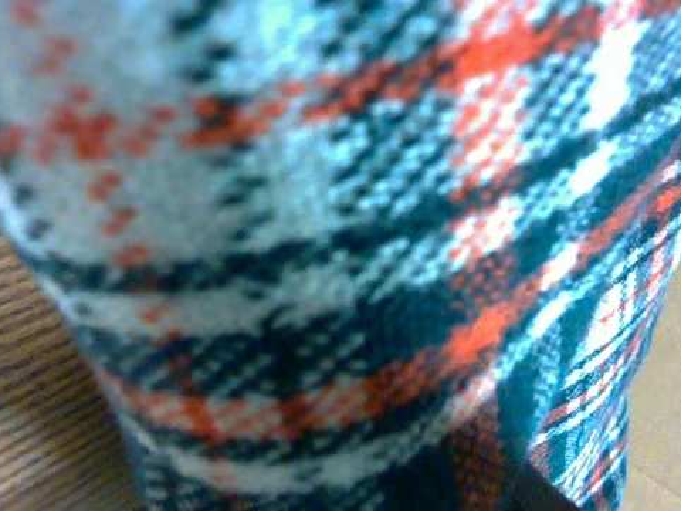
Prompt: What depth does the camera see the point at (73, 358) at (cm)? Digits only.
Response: 6.7

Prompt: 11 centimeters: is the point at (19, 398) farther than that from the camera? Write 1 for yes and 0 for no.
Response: 0

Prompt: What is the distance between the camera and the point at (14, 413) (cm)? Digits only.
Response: 6.5

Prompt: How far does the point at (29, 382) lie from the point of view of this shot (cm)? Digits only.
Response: 6.4

